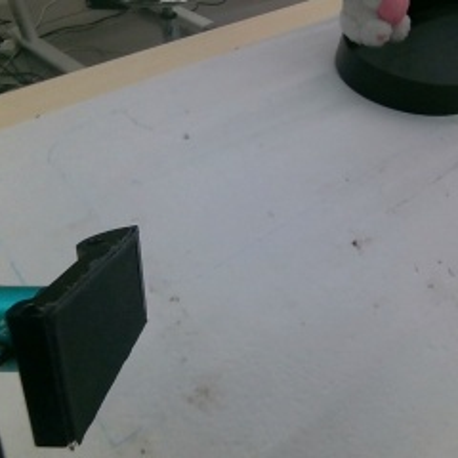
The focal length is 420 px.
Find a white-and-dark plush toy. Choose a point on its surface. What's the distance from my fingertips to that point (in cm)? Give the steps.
Where the fingertips would meet: at (302, 256), depth ≈ 11.4 cm
White-and-dark plush toy: at (374, 20), depth ≈ 34.1 cm
Forward = object depth - fingertip depth = 34.1 - 11.4 = 22.7 cm
Right of the fingertips ≈ 7.9 cm
Down from the fingertips ≈ -18.1 cm
Distance = √(forward² + right² + down²) = √(22.7² + 7.9² + (-18.1)²) = 30.1 cm
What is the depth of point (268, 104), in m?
0.357
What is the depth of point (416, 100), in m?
0.344
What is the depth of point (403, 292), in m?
0.238
